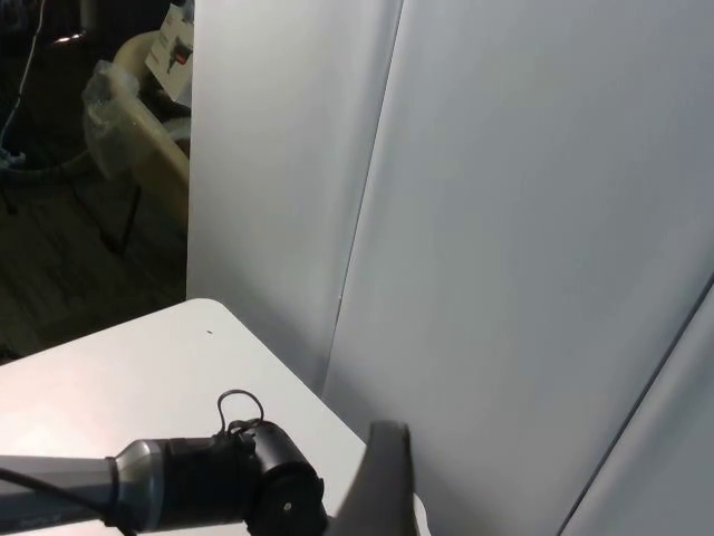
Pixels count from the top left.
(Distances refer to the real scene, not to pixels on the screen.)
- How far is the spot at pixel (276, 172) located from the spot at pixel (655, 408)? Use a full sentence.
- The direct distance between the spot at pixel (276, 172) and the spot at pixel (655, 408) works out to 23.0 inches.
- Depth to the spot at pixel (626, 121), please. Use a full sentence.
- The spot at pixel (626, 121) is at a depth of 21.8 inches.
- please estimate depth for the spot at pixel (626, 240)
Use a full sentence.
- From the lens, the spot at pixel (626, 240) is about 23.0 inches away.
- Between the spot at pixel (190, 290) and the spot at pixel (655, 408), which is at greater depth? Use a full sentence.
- Between the spot at pixel (190, 290) and the spot at pixel (655, 408), the one lying at greater depth is the spot at pixel (190, 290).
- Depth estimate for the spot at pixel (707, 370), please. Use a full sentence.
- The spot at pixel (707, 370) lies at roughly 22.3 inches from the camera.
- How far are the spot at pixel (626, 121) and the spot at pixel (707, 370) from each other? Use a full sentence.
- The direct distance between the spot at pixel (626, 121) and the spot at pixel (707, 370) works out to 8.5 inches.
